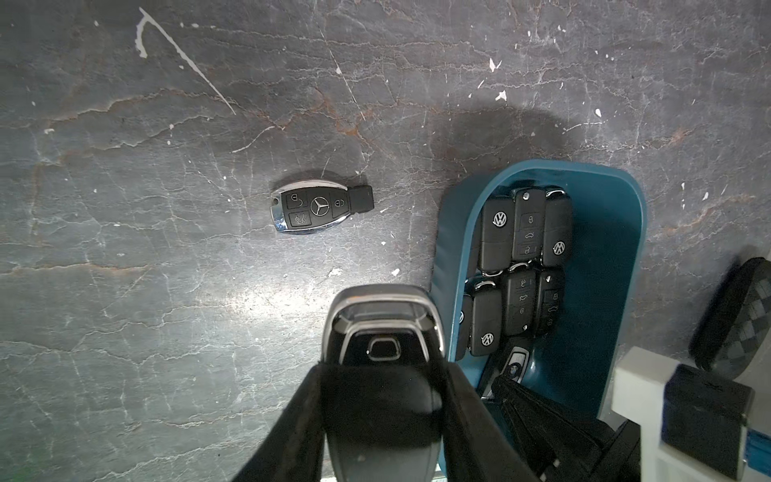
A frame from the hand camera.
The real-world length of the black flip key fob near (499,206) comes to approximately 6 centimeters.
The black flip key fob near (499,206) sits 23 centimeters from the camera.
